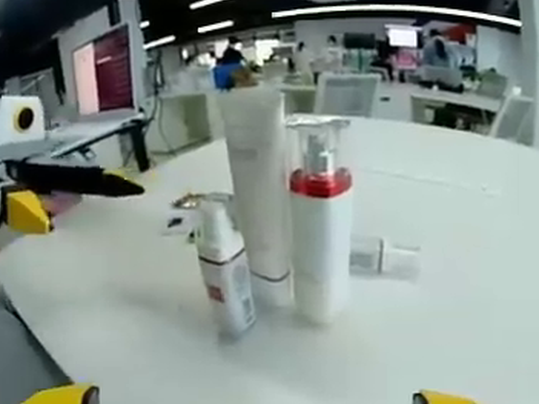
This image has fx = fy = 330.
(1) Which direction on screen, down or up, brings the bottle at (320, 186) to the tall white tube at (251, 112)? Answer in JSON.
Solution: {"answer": "up"}
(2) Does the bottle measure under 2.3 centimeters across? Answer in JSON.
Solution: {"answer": false}
